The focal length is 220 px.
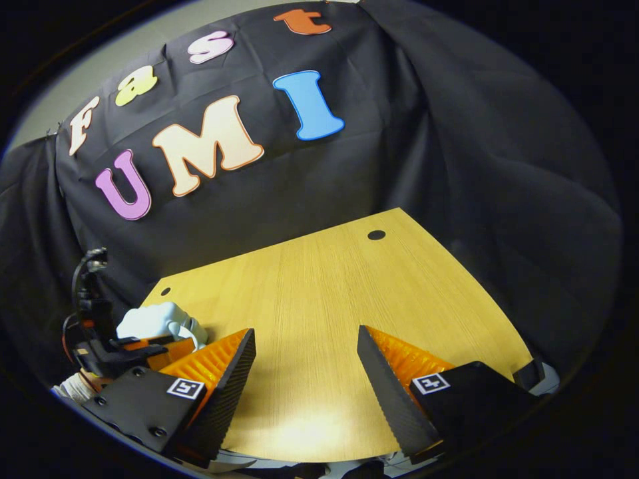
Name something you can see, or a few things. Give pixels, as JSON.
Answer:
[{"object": "white suitcase", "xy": [158, 320]}]

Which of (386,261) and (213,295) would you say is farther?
(213,295)

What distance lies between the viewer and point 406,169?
0.740 meters

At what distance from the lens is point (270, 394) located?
0.936 ft

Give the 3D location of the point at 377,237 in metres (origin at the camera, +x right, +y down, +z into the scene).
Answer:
(0.187, -0.007, 0.672)

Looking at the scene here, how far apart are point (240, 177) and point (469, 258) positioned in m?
1.044

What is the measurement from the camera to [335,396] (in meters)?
0.264

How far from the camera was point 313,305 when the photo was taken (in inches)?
19.11

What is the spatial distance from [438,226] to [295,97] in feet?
2.780

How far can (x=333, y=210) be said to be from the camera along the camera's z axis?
0.798 meters

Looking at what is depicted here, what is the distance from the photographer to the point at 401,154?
710 millimetres

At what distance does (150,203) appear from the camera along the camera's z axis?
667 millimetres

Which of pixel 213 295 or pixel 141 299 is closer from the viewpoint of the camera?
pixel 213 295

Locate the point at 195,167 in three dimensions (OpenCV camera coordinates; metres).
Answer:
(-0.455, -0.308, 0.653)

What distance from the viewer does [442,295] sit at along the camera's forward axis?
0.390m

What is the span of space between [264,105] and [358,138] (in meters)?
0.360

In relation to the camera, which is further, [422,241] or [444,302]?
[422,241]

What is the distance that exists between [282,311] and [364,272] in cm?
23.8
